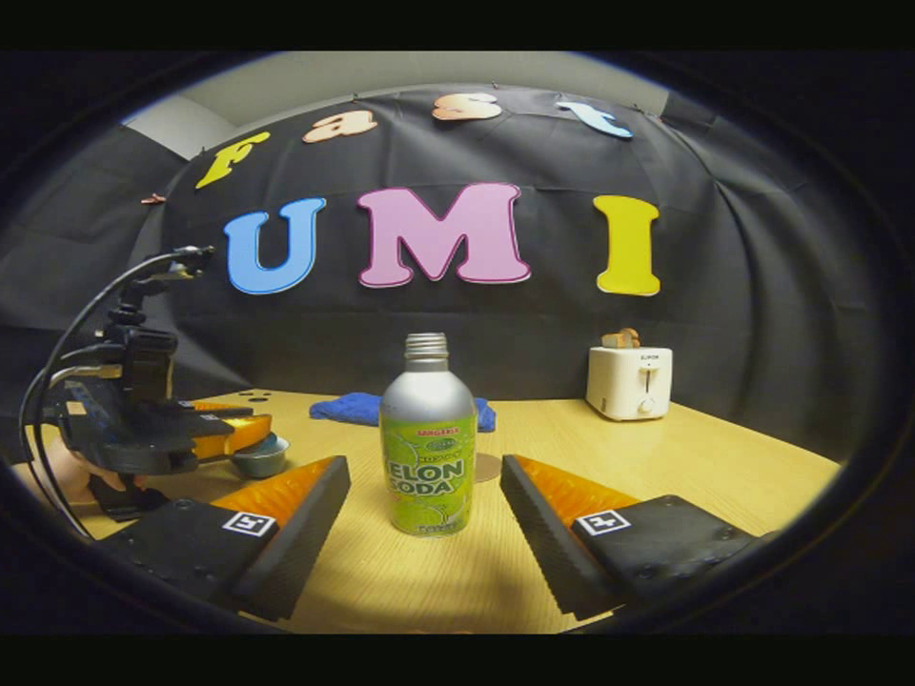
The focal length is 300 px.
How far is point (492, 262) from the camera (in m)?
0.638
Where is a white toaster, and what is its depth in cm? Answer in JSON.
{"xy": [628, 370], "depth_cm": 48.0}
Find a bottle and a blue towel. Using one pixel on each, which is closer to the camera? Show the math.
Bottle: pixel (429, 413), depth ≈ 18.9 cm
Blue towel: pixel (353, 408), depth ≈ 58.1 cm
Compare the depths: 18.9 < 58.1
Answer: bottle
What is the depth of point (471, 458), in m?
0.208
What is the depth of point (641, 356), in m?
0.467
